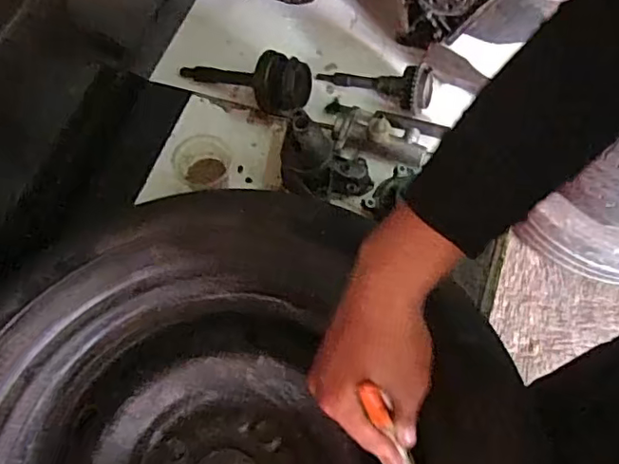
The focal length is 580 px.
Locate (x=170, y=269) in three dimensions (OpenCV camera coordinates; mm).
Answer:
(-125, 33, 530)

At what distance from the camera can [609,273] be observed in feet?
4.15

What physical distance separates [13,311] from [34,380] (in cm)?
6.2

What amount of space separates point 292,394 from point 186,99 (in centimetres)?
47.2

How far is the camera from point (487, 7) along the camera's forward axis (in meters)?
0.70

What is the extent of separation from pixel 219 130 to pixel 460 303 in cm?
42.0

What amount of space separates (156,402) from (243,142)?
15.03 inches

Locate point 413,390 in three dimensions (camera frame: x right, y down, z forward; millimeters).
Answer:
(73, 111, 405)

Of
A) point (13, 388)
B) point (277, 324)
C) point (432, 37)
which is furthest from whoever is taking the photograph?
point (432, 37)

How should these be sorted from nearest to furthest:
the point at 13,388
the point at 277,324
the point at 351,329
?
the point at 351,329 → the point at 13,388 → the point at 277,324

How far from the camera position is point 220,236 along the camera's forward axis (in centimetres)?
53.4

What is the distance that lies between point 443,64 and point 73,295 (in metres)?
0.55

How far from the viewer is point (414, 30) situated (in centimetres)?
80.5

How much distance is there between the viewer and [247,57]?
2.836 feet

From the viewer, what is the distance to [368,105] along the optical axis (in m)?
0.80

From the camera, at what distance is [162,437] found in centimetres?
53.1

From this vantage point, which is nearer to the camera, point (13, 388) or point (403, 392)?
point (403, 392)

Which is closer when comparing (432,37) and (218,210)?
(218,210)

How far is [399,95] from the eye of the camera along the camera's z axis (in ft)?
2.57

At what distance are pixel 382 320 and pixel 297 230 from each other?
16.7 centimetres

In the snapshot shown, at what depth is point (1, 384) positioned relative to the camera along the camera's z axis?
494mm

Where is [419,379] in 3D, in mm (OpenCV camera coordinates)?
(77, 102, 401)
